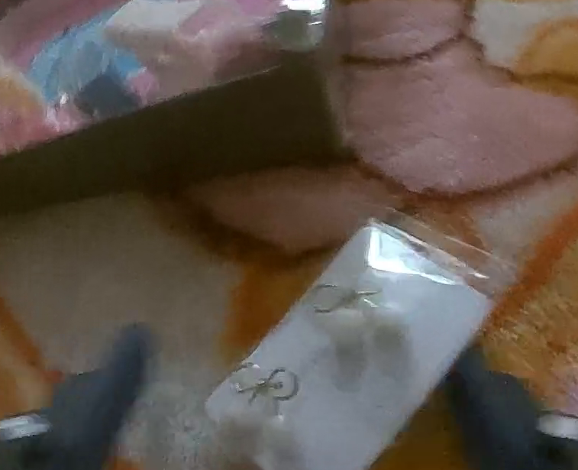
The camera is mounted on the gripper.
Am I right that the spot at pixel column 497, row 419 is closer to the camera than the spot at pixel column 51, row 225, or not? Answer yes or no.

yes

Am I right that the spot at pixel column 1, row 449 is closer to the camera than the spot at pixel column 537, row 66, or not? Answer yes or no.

yes

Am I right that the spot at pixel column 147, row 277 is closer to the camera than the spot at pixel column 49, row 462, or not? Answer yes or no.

no

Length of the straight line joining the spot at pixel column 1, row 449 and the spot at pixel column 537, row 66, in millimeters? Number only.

192

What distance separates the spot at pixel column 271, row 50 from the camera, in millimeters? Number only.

129

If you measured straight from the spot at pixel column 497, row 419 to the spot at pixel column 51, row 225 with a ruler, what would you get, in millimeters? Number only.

178

